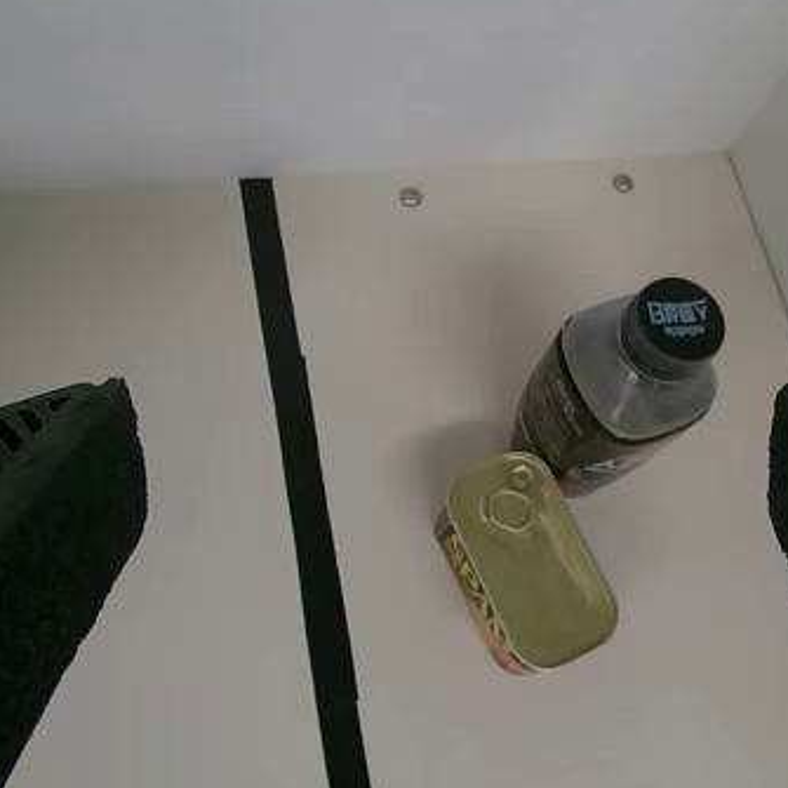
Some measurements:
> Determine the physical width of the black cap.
Approx. 0.042 m
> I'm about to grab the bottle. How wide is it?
Approx. 0.066 m
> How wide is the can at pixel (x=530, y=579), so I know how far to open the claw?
Approx. 0.061 m
